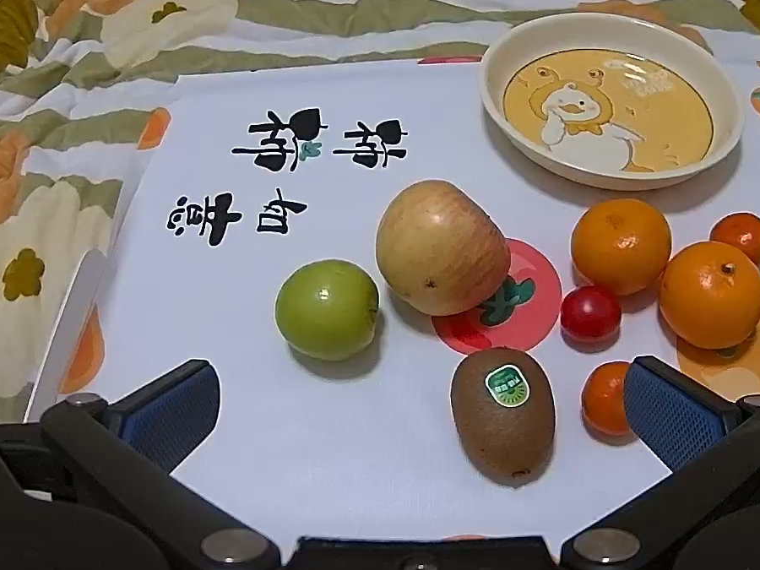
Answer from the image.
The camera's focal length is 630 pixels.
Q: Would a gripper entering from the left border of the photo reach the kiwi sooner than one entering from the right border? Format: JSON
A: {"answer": "no"}
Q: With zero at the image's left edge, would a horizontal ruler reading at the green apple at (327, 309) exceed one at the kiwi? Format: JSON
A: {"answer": "no"}
